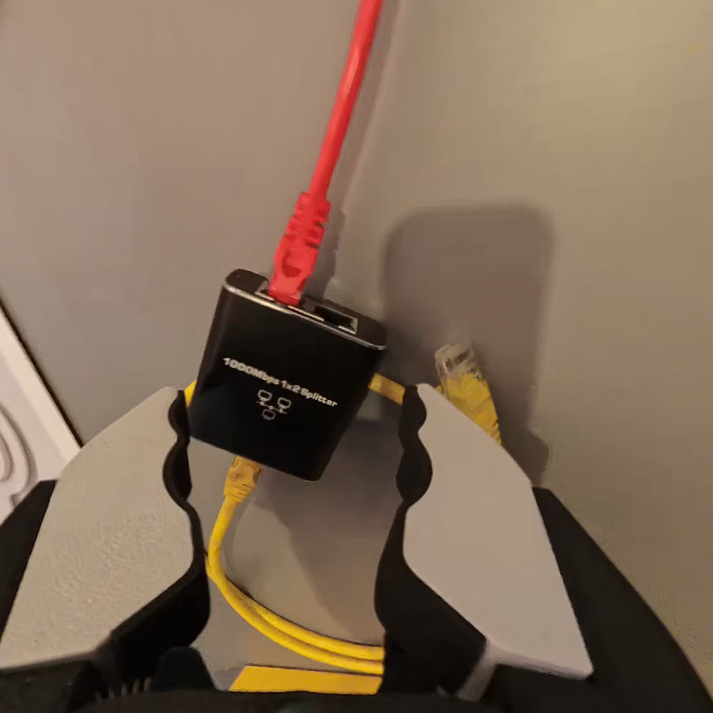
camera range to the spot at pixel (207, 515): 0.218 m
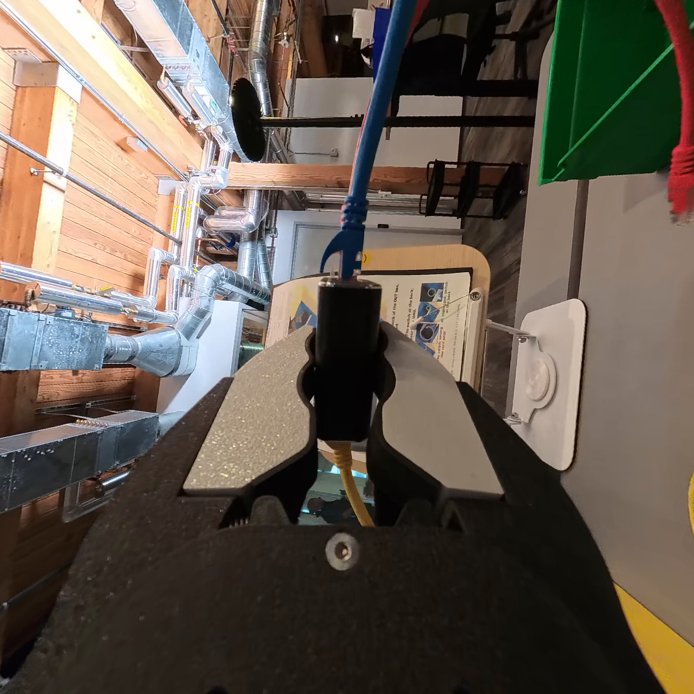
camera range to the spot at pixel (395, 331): 0.120 m
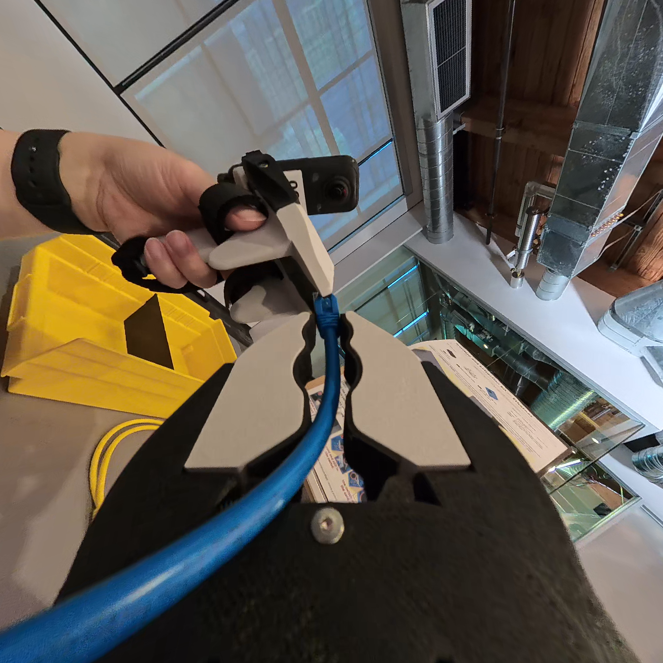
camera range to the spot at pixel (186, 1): 1.850 m
